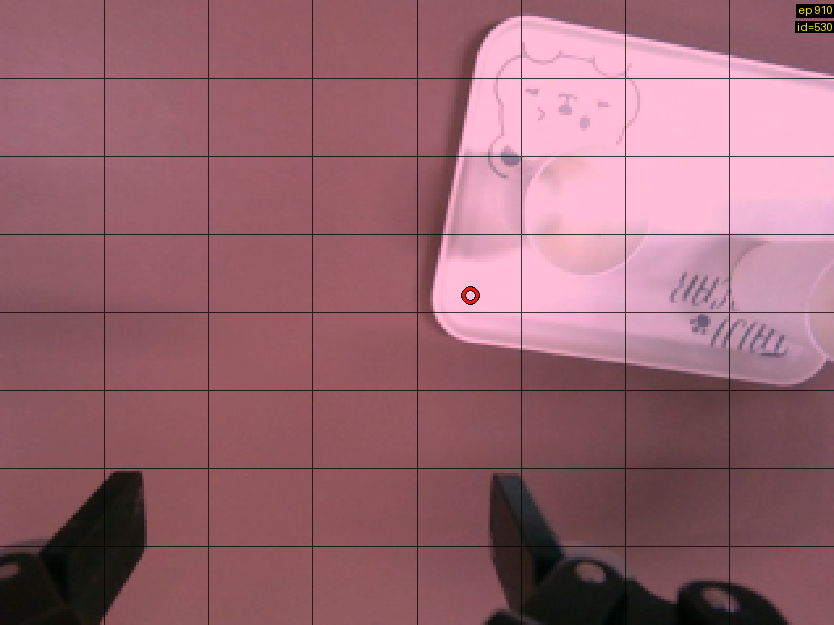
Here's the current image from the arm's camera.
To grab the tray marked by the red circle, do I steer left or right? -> right
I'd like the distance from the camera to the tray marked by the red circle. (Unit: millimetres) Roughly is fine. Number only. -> 416
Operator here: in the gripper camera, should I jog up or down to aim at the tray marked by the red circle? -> up
